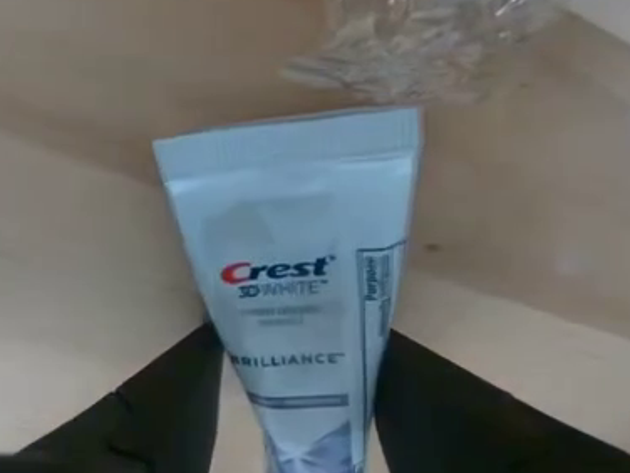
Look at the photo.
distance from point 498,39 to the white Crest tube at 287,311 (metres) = 0.046
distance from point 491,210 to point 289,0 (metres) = 0.045
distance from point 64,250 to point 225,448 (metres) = 0.065
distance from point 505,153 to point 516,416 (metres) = 0.036
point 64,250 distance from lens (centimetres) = 8.5
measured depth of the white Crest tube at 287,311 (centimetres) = 8.1
